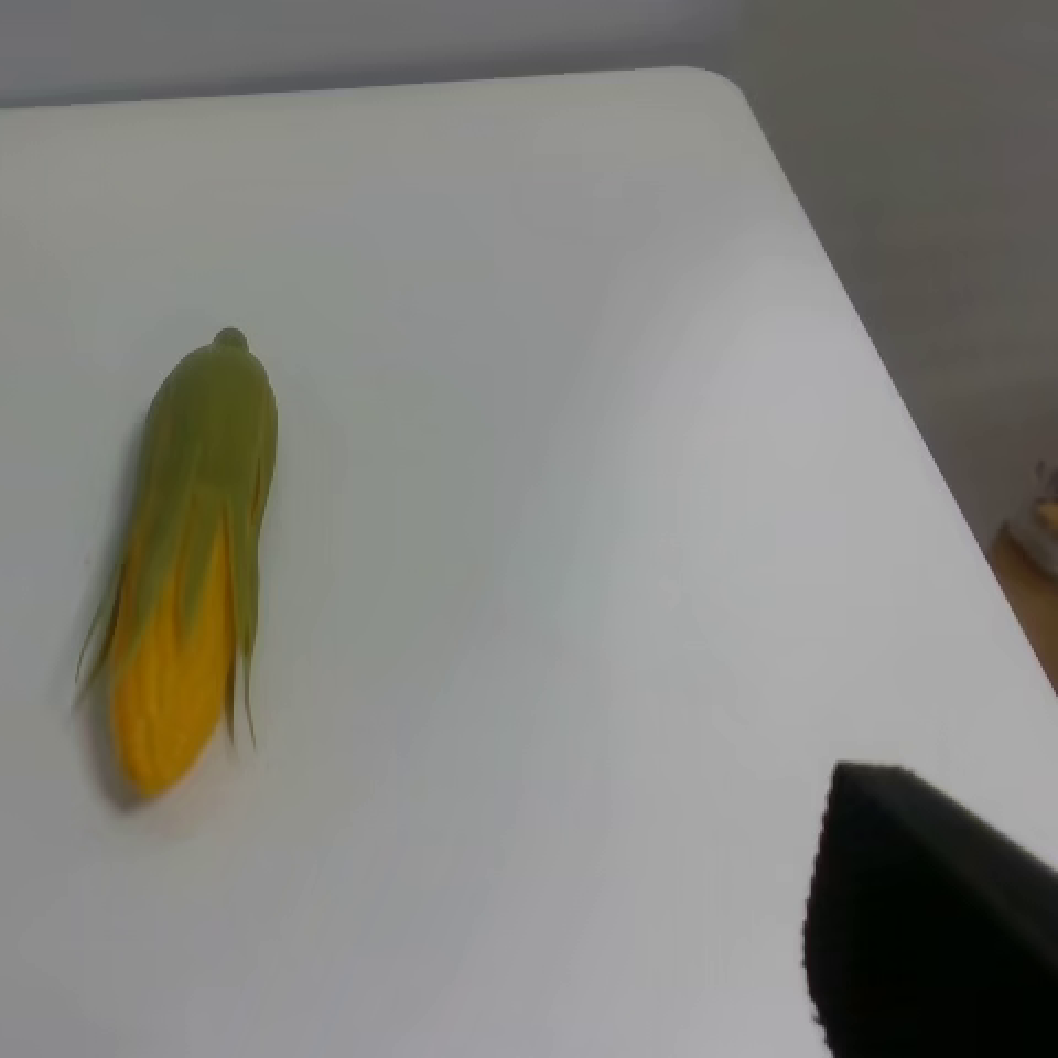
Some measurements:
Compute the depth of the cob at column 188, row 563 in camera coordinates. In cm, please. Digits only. 43.0
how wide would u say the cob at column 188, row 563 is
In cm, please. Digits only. 4.9
